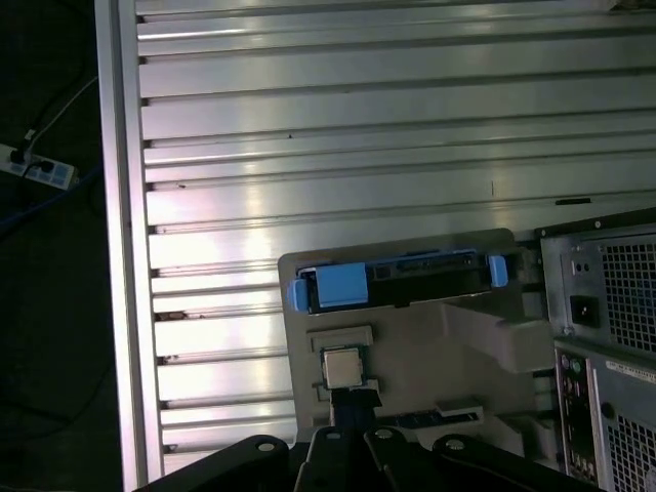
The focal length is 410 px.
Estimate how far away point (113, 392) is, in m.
1.174
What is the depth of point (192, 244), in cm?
37.4
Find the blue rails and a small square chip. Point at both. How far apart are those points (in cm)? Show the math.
Blue rails: pixel (299, 295), depth ≈ 20.8 cm
Small square chip: pixel (342, 366), depth ≈ 35.1 cm
Difference in the image plane ≈ 8.2 cm
Depth difference = 35.1 - 20.8 = 14.3 cm
Straight-line distance = √(difference in the image plane² + depth difference²) = √(8.2² + 14.3²) = 16.5 cm
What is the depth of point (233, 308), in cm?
37.3
